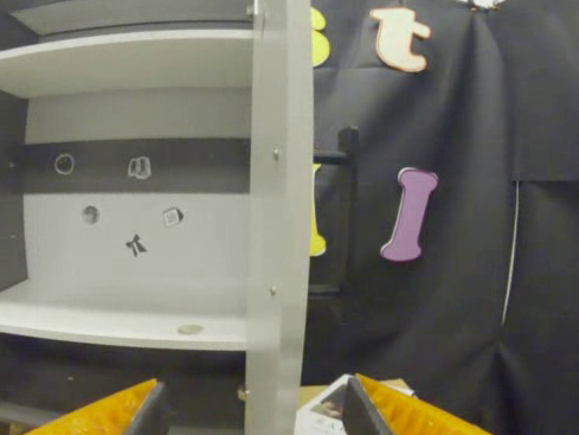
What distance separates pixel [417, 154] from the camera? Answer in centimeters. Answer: 101.2
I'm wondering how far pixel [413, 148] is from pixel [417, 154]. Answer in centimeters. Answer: 2.1
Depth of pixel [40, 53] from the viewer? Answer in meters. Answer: 0.397
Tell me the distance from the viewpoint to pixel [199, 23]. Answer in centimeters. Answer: 67.0
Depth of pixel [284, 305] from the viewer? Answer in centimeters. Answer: 21.4
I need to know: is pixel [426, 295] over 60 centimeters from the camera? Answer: Yes.
